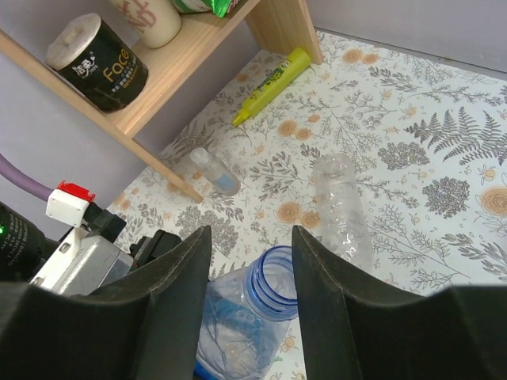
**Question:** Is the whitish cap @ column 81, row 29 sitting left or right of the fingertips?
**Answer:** Left

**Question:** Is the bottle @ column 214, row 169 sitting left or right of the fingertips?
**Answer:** Left

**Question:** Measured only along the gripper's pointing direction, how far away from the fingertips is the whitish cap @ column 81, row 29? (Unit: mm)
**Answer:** 361 millimetres

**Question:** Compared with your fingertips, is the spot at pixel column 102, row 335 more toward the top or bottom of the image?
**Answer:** Bottom

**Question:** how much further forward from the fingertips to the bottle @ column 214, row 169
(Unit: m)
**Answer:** 0.289 metres

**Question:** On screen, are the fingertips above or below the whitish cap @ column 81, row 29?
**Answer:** Below

